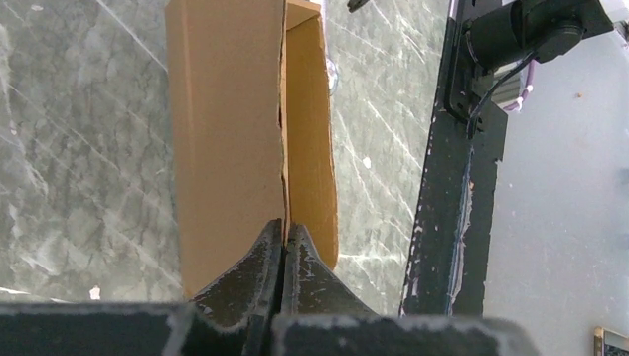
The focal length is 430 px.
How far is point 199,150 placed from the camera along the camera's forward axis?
235mm

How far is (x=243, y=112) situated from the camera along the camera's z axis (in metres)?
0.188

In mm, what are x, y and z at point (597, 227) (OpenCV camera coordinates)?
(426, 74, 647)

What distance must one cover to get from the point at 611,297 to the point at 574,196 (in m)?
0.170

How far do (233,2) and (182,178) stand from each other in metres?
0.120

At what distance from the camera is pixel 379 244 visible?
0.392m

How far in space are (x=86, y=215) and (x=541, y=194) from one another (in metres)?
0.532

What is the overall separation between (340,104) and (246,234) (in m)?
0.220

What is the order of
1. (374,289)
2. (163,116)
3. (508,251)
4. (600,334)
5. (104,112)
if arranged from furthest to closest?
(600,334)
(508,251)
(374,289)
(163,116)
(104,112)

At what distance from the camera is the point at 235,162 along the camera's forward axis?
0.200m

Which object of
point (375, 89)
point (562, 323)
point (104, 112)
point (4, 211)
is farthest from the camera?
point (562, 323)

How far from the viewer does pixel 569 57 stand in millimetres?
671

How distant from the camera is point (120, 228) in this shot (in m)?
0.269

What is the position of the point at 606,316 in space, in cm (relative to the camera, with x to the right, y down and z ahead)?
(42.4, 20.1, 62.4)

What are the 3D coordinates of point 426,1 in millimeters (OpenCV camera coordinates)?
(126, -198, 482)

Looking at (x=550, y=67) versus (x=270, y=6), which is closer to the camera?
(x=270, y=6)

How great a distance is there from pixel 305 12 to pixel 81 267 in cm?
21.6

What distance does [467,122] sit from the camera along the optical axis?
1.590 ft

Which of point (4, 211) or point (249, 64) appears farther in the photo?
point (4, 211)

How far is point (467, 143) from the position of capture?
48.4 cm

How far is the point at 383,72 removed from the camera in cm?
42.5

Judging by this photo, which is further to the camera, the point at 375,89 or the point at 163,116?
the point at 375,89

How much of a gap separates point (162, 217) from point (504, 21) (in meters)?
0.398
